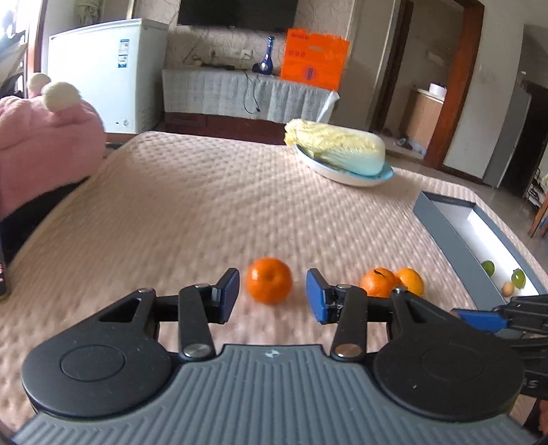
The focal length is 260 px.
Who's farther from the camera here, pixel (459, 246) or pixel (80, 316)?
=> pixel (459, 246)
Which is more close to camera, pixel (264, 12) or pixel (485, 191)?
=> pixel (264, 12)
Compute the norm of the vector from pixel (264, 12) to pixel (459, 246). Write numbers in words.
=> seven feet
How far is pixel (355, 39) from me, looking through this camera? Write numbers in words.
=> five feet
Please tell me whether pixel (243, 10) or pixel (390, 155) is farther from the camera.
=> pixel (390, 155)
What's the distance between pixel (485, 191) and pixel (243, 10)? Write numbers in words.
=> eleven feet
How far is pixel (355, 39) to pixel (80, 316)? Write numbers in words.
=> eight feet
